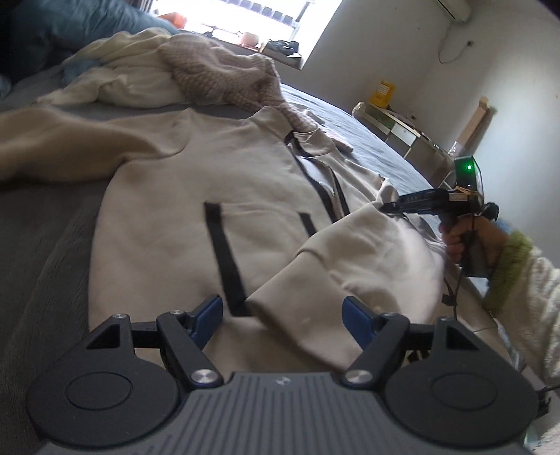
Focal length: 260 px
From where the picture was taken, the black pocket strip at (227, 259) is about 19.4 cm away.
distance from pixel (418, 99) to the black pocket strip at (227, 259) is roughly 275.8 cm
From the viewpoint of this photo, the cream garment at (129, 81) is 34.8 cm away.
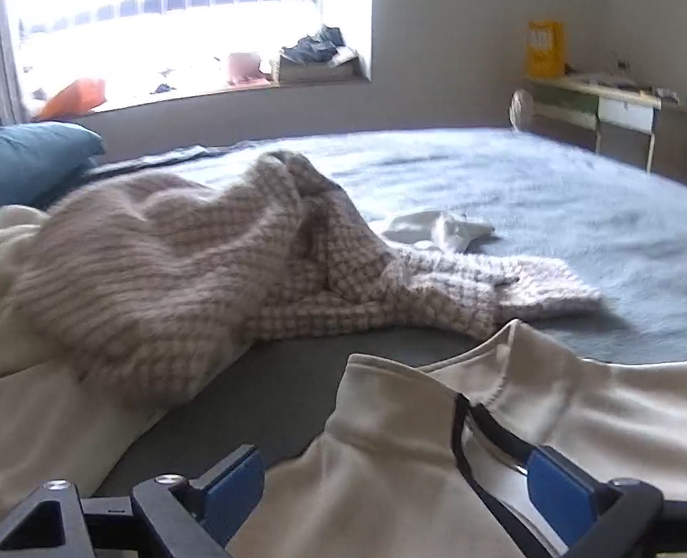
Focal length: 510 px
From where the picture was taken, the knitted pink-and-white sweater at (200, 283) is about 37.5 cm away.
distance from the knitted pink-and-white sweater at (200, 283) to pixel (532, 175) is roughly 77.0 cm
From the viewpoint of this photo, pixel (532, 175) is 94.6 cm away.
